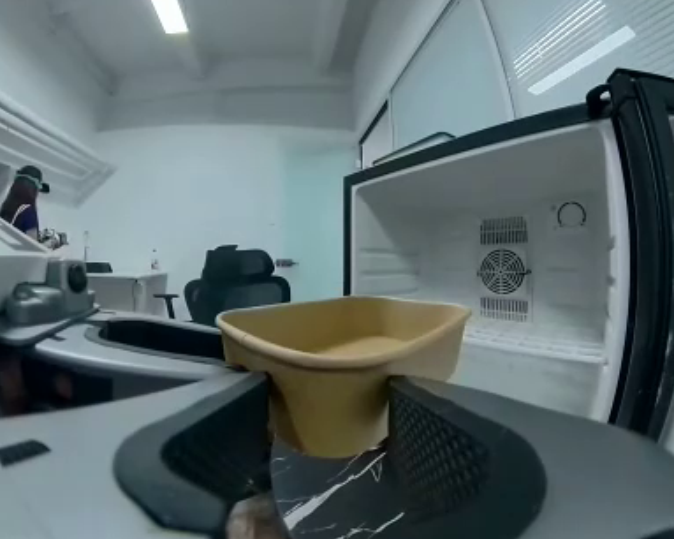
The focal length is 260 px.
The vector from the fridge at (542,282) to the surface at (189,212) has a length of 2.765 m.
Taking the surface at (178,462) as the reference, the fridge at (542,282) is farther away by 0.342 m.
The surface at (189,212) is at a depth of 2.391 m.
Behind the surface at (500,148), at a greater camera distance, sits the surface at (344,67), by 2.421 m.
